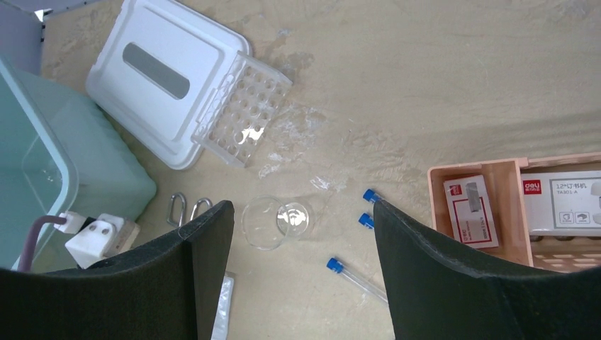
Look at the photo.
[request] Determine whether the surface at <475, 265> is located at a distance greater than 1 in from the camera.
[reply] Yep.
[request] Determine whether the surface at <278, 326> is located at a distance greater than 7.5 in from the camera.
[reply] Yep.
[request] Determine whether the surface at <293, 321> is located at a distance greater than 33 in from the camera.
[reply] Nope.
